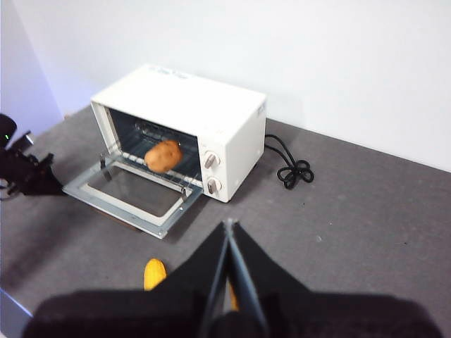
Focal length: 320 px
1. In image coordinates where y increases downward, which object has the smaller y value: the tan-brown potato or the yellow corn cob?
the tan-brown potato
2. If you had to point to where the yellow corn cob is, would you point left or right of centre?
left
